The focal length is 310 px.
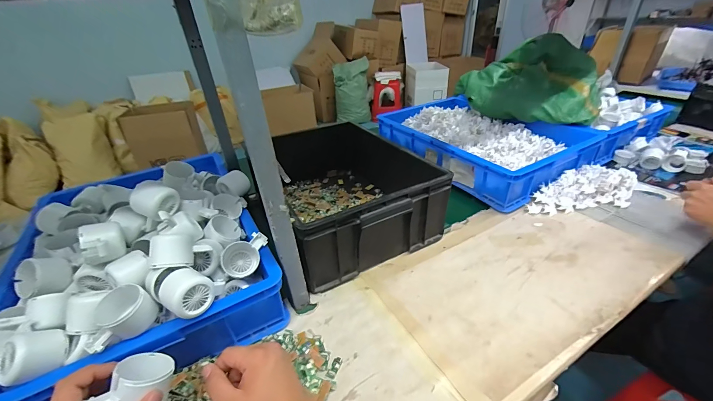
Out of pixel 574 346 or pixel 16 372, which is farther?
pixel 574 346

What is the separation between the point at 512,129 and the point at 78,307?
116.9 centimetres

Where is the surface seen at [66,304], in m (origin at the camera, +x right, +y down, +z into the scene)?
(-0.391, 0.139, 0.416)

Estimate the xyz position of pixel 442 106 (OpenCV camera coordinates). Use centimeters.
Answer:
(33.9, -37.1, 121.7)

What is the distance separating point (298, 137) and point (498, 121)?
2.342 feet

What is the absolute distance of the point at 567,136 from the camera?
1.00m

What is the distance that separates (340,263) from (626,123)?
102.0 cm

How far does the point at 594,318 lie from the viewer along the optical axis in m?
0.53

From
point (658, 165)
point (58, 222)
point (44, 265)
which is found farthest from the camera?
point (658, 165)

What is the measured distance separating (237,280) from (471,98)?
0.98m

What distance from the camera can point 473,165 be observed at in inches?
33.10

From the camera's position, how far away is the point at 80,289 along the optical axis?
453 millimetres

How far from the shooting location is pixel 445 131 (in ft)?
3.31

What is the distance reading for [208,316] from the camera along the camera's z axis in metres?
0.43

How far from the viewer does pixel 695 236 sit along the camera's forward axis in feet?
2.27

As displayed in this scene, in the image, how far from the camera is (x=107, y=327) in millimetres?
386

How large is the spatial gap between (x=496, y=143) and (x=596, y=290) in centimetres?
51.0

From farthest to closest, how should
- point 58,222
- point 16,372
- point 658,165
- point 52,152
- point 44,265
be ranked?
point 52,152, point 658,165, point 58,222, point 44,265, point 16,372

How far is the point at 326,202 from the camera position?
84.2 cm

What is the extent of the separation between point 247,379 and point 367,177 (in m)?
0.69

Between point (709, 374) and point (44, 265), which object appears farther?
point (709, 374)

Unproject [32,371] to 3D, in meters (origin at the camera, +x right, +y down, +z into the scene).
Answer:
(-0.380, 0.201, 0.362)

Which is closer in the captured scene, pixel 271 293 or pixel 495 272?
pixel 271 293
